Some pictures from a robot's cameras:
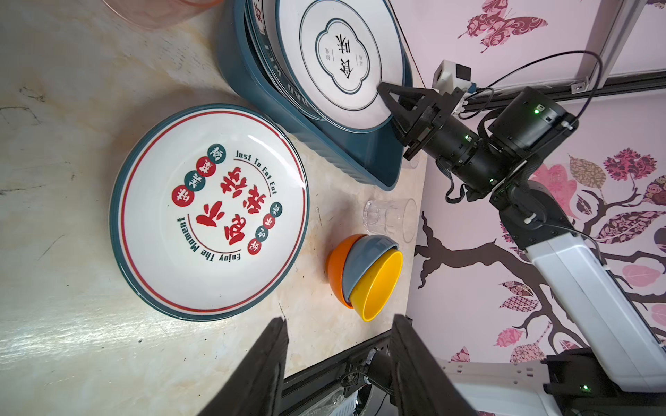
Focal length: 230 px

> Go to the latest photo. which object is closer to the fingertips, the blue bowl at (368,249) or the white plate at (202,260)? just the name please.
white plate
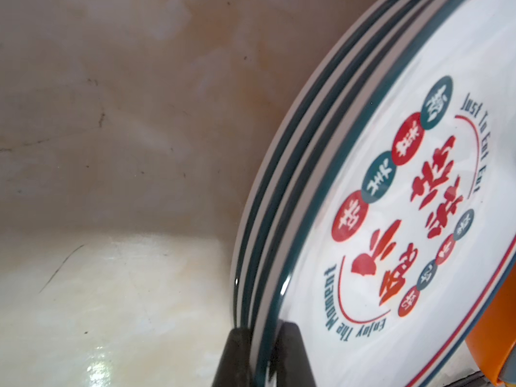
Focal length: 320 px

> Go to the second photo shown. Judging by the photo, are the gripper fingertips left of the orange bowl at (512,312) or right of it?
left
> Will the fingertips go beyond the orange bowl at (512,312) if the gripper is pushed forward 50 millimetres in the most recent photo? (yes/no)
No
